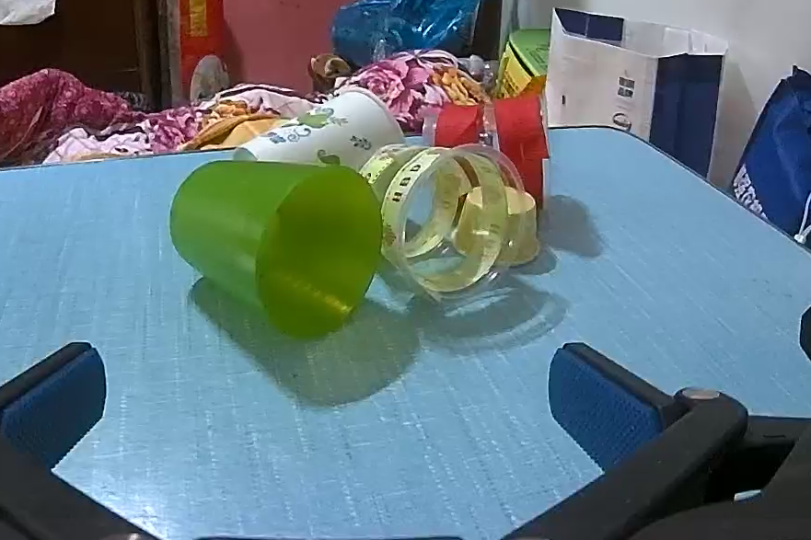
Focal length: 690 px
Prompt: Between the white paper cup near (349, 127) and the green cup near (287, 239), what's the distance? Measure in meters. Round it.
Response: Roughly 0.12 m.

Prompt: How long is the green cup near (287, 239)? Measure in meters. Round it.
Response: Roughly 0.10 m.

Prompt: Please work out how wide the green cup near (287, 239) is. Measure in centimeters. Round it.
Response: Roughly 6 cm.

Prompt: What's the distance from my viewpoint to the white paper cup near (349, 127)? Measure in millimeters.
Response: Roughly 378 mm.

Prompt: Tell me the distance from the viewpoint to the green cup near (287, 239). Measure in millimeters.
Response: Roughly 274 mm.

